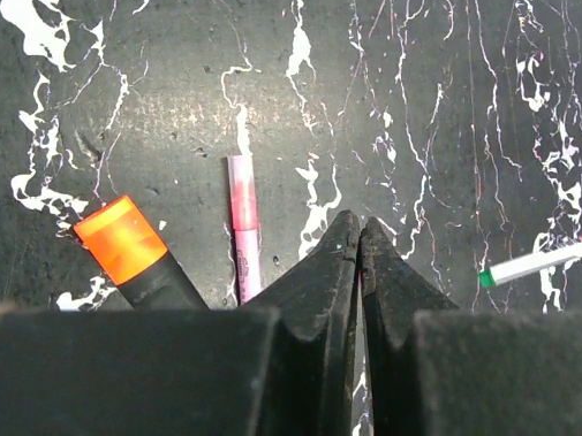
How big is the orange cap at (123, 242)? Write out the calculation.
True span: about 3.3 cm
Endpoints: (100, 211), (144, 270)
Span in pixels = sqrt((144 - 100)^2 + (270 - 211)^2) = 74 px
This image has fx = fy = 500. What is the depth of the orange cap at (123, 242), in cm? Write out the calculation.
Distance from the camera = focal length * true span / span in pixels = 500 * 3.3 / 74 = 22.3 cm
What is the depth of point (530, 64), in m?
0.372
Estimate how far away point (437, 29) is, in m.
0.330
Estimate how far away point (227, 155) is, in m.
0.259
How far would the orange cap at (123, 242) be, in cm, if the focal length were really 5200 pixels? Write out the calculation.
Distance from the camera = focal length * true span / span in pixels = 5200 * 3.3 / 74 = 231.9 cm
